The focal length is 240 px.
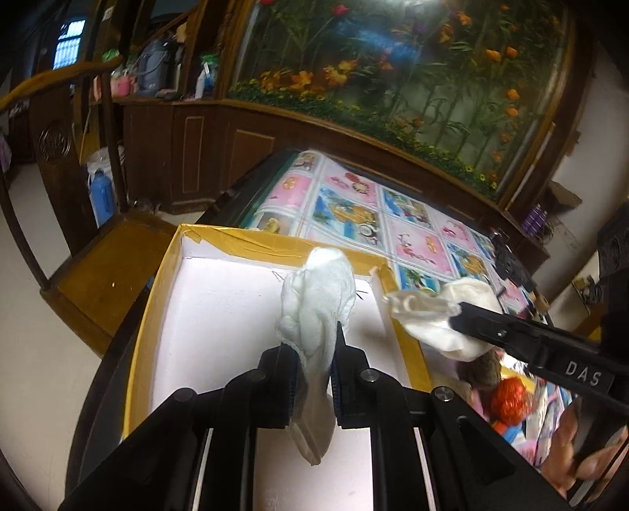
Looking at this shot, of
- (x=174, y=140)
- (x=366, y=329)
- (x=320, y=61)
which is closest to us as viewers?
(x=366, y=329)

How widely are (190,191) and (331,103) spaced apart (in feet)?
3.307

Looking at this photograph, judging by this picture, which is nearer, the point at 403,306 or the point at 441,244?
the point at 403,306

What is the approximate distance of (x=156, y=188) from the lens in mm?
1221

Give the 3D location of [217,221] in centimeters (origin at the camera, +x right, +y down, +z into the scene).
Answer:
(-13.0, -5.7, 30.3)

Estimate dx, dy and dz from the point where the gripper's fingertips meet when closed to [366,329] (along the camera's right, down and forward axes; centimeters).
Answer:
(5.6, 3.6, 11.7)

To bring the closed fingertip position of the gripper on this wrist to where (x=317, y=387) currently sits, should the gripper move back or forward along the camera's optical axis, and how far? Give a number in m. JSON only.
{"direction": "back", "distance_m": 0.038}

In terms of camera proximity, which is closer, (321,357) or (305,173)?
(321,357)

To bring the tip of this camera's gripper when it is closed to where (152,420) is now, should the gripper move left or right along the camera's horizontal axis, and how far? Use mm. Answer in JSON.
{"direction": "left", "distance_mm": 49}

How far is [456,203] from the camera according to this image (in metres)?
1.224

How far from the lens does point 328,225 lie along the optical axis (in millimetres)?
372

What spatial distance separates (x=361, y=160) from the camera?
117.0cm

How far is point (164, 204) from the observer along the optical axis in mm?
1295

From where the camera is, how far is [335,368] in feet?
0.279

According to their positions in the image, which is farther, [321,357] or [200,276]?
[200,276]

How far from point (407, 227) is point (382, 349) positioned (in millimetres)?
308

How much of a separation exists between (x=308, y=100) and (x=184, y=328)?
1.256 m

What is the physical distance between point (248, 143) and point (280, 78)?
40.6 cm

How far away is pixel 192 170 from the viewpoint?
1.245 metres

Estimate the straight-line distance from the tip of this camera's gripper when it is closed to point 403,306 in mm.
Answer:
67

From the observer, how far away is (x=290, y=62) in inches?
35.94

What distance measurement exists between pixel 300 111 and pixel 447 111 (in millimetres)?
814

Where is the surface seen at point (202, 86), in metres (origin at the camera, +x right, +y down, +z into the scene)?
(-0.619, -0.983, 0.951)

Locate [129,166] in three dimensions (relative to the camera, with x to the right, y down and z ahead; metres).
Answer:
(-1.195, -0.632, 1.117)

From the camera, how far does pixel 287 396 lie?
72 mm

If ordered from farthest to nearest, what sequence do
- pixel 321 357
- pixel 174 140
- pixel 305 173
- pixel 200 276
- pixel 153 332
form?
pixel 174 140 → pixel 305 173 → pixel 200 276 → pixel 153 332 → pixel 321 357

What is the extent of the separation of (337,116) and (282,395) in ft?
4.341
